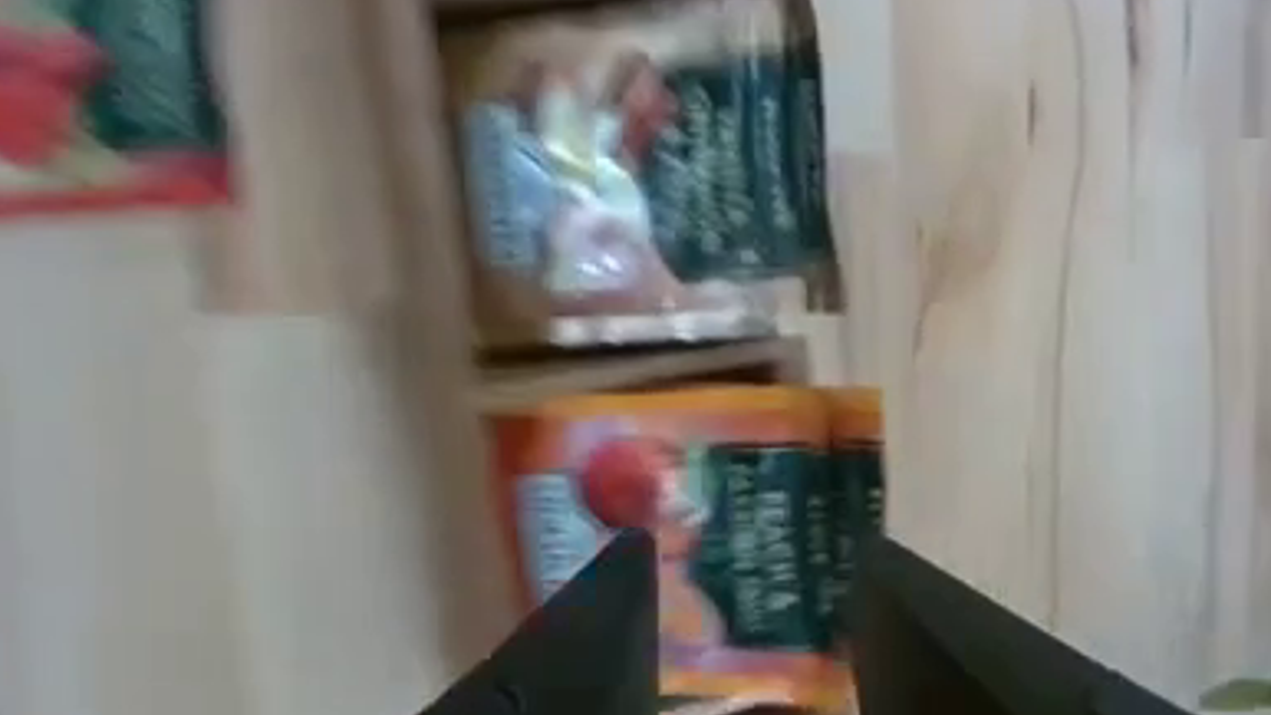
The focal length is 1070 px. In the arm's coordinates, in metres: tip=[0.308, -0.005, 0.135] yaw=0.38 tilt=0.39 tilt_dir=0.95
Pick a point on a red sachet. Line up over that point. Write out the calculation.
Red sachet: pixel (11, 54)
Going straight down, the gripper lands at: (528, 402)
Offset right in the picture ≈ -0.095 m
Offset up in the picture ≈ 0.068 m
Picture right, in the arm's axes = (cos(yaw), sin(yaw)) = (cos(0.38), sin(0.38)) = (0.929, 0.371)
Picture up, in the arm's axes = (-sin(yaw), cos(yaw)) = (-0.371, 0.929)
Move = offset right × picture right + offset up × picture up = -0.095 × (0.929, 0.371) + 0.068 × (-0.371, 0.929) = (-0.113, 0.028) m
Goal = tip + move = (0.308, -0.005) + (-0.113, 0.028) = (0.195, 0.023) m
Length of the move = √((-0.113)² + 0.028²) = 0.116 m
Already lined up (within 0.02 m)? 0.116 ≥ 0.02, so no
